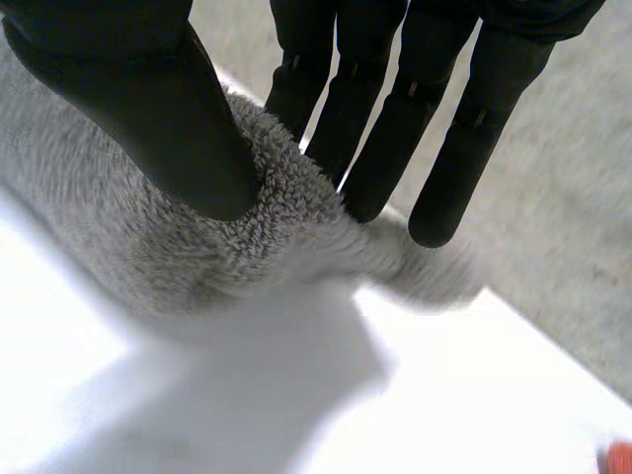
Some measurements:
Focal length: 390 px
[request] Please compare the point at (580, 202) and the point at (25, 373) and say which is nearer to the camera. Tell me briefly.
[reply] The point at (25, 373), by the look of it.
[request] What depth does the camera see the point at (354, 304) at? Tell me briefly.
[reply] I'd estimate 28.6 centimetres.
[request] quick check: the point at (42, 455) or the point at (622, 316) closer to cam? Tell me briefly.
[reply] Going with the point at (42, 455).
[request] What is the distance between the camera and the point at (498, 339)? Tell me briefly.
[reply] The point at (498, 339) sits about 39.5 centimetres away.
[request] What's the depth to the point at (422, 329)? Tell me briefly.
[reply] 31.8 centimetres, roughly.
[request] How far off is the point at (498, 339) from the point at (622, 316)? Tell me briefly.
[reply] Somewhere around 22.1 centimetres.
[request] What is the distance between the point at (25, 373) and the point at (580, 202), measured point to point? Tell me briefly.
[reply] They're about 57.5 centimetres apart.
